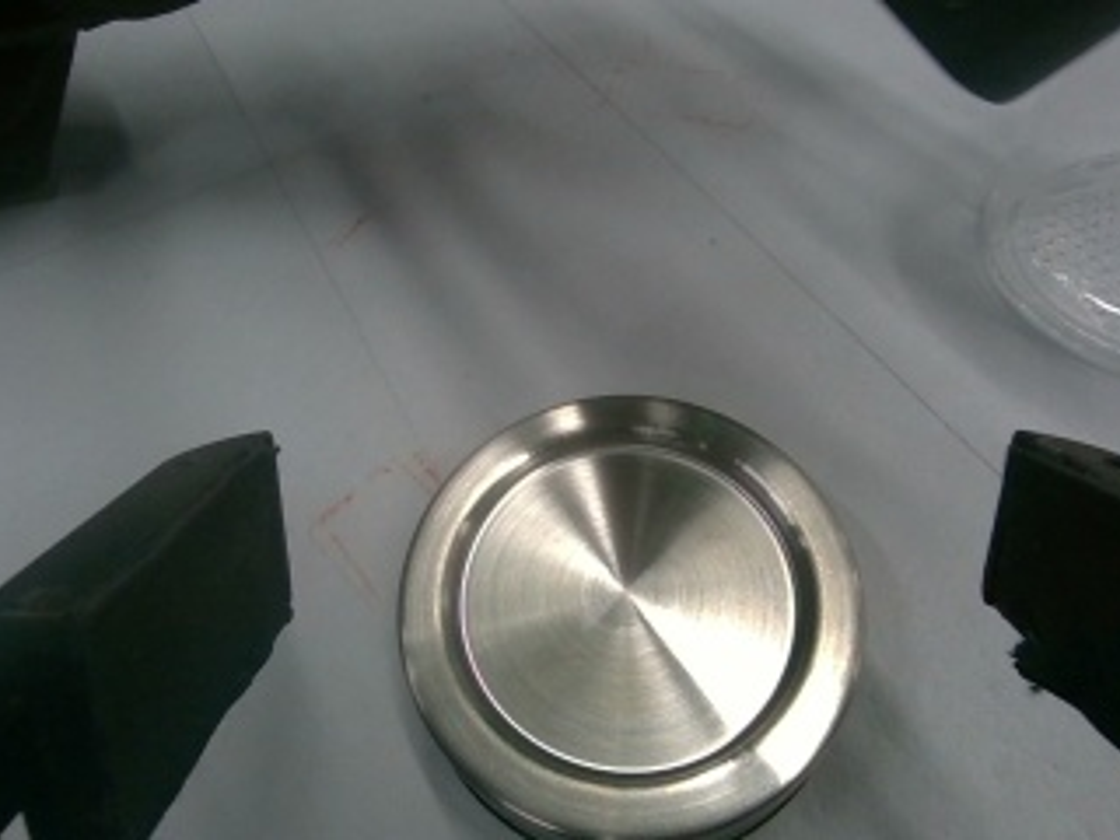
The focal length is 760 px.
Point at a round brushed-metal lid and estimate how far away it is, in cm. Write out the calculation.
Position in the image: (631, 607)
Endpoints: (404, 616), (855, 616)
Apparent size = 855 - 404 = 451 px
Physical size ≈ 6.8 cm
Distance = focal length * physical size / apparent size = 760 * 6.8 / 451 = 11.5 cm
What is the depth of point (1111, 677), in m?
0.076
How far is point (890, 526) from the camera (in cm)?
14.0
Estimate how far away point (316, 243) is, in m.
0.194
